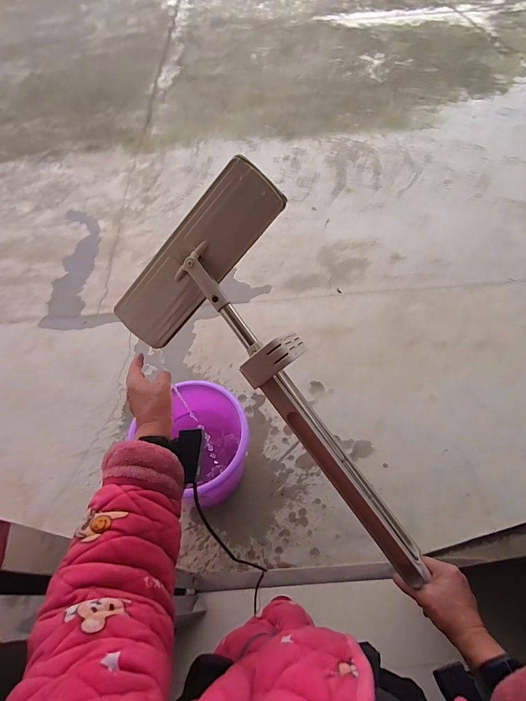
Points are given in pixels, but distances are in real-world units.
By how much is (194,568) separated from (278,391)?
1.156m

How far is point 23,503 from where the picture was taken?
60.47 inches

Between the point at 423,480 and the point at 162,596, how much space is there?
1403mm

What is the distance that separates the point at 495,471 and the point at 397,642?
2.513 feet

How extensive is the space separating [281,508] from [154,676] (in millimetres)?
1234

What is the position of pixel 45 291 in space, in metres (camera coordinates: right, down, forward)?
(-1.389, -0.375, 2.315)

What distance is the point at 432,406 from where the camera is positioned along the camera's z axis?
68.36 inches

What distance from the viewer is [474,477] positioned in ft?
4.940

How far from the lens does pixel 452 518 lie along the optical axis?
4.645ft

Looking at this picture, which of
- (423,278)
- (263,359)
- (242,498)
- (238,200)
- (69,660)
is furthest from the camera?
(423,278)

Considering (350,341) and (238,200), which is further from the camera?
(350,341)

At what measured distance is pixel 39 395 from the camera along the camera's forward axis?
1827mm

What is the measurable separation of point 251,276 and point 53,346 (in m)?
1.206

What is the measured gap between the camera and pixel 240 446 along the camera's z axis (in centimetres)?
118.4

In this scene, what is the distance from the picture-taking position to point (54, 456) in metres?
1.675

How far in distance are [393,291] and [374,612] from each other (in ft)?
5.374

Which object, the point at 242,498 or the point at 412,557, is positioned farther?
the point at 242,498

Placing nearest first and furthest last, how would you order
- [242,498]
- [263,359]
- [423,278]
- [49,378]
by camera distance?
[263,359] < [242,498] < [49,378] < [423,278]

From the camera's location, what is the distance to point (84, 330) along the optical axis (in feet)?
6.801

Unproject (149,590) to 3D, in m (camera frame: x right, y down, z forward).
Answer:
(-0.112, 0.237, 0.358)

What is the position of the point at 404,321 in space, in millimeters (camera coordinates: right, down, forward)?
(804, -166, 2056)

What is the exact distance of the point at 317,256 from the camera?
2.430 metres

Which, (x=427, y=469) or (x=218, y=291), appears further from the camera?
(x=427, y=469)
